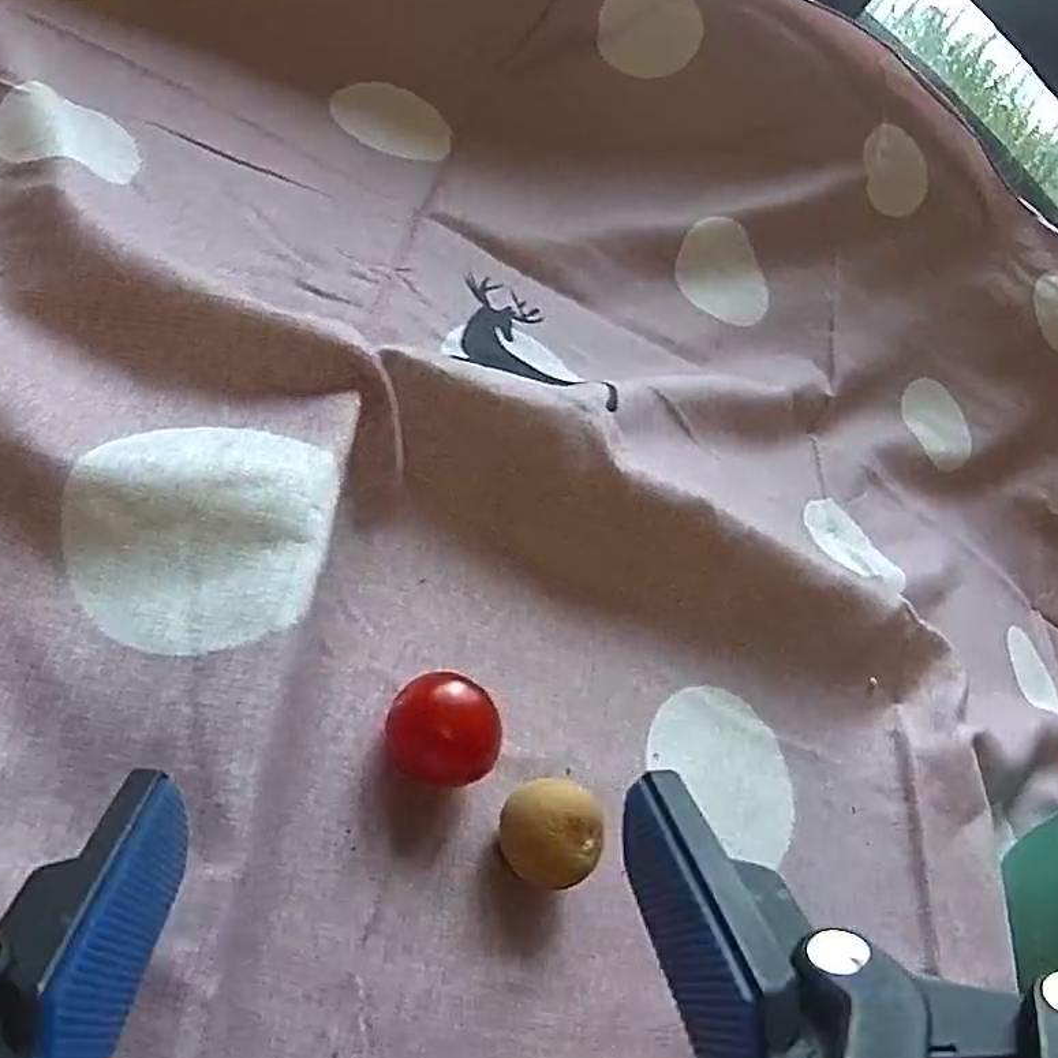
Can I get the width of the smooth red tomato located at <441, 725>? 0.028 metres
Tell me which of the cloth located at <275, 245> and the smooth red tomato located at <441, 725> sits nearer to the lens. the smooth red tomato
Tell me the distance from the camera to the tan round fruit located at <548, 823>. 0.191 metres
